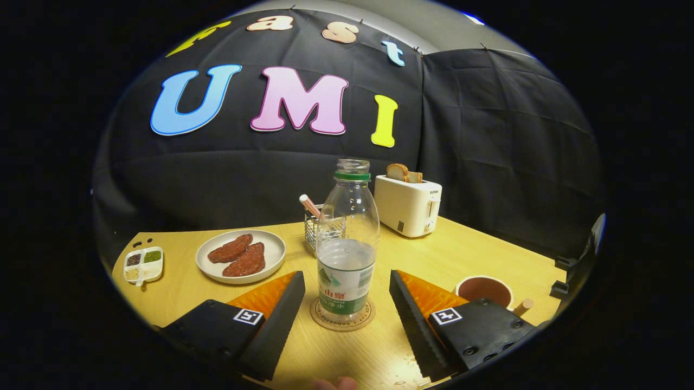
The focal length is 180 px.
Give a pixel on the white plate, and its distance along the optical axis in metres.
column 241, row 255, 0.30 m
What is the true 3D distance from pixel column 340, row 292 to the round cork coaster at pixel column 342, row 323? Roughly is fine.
0.08 m
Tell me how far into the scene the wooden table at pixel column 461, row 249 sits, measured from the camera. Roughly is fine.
0.40 m
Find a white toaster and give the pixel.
column 407, row 205
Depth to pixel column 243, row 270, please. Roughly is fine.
0.25 m
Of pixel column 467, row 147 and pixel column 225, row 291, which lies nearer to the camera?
pixel column 225, row 291
